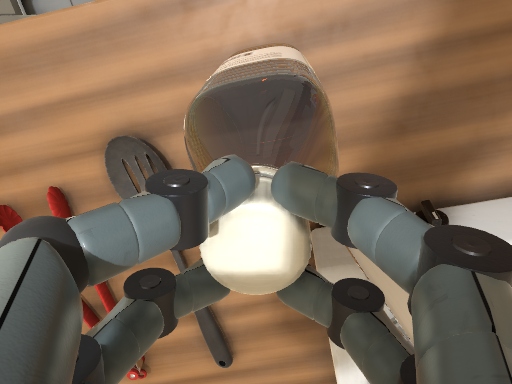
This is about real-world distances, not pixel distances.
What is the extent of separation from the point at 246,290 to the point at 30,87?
1.181 ft

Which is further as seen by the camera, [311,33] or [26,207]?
[26,207]

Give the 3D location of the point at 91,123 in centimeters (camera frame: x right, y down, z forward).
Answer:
(-16.5, -6.9, 39.9)

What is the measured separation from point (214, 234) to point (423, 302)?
0.224ft

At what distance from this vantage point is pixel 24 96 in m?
0.391

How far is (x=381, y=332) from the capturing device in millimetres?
108

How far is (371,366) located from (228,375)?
48.7 centimetres

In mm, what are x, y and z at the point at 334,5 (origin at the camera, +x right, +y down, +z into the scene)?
(68, -162, 346)

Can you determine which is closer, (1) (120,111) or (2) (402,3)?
(2) (402,3)

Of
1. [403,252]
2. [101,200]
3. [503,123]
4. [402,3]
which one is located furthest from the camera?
[101,200]

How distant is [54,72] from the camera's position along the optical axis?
1.246 ft

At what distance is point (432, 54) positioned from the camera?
360 mm

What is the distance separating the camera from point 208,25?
35.7 centimetres

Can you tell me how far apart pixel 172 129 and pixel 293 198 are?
1.005 ft

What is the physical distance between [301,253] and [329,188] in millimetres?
26

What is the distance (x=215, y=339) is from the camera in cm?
49.3

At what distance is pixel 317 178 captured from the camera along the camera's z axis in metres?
0.112

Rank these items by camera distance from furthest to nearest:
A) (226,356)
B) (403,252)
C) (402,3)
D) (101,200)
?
(226,356) → (101,200) → (402,3) → (403,252)

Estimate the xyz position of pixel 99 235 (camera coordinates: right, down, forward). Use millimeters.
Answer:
(-33, 9, 83)

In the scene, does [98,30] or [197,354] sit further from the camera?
[197,354]

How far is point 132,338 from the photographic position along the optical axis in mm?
108

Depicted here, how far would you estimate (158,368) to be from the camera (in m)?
0.541

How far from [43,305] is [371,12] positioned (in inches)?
14.21
